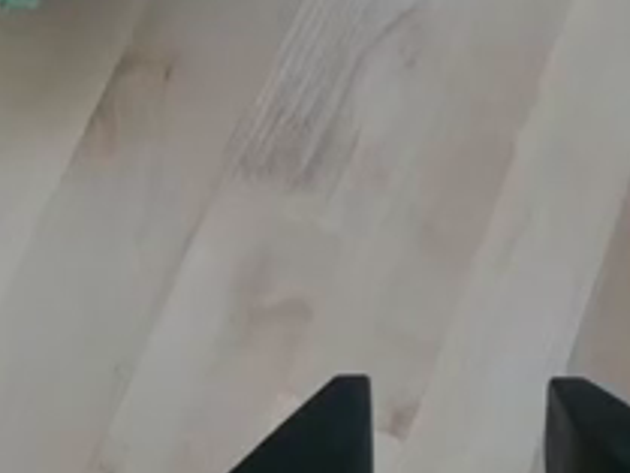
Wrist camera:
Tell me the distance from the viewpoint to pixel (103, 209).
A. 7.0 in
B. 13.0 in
B. 13.0 in
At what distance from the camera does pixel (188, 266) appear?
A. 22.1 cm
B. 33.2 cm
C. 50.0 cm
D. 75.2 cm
B. 33.2 cm
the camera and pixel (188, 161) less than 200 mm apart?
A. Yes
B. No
B. No
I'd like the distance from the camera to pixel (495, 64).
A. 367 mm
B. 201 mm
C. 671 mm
A. 367 mm
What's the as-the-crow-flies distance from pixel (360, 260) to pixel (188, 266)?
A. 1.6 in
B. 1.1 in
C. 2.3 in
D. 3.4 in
C. 2.3 in
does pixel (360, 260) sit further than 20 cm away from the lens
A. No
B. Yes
B. Yes
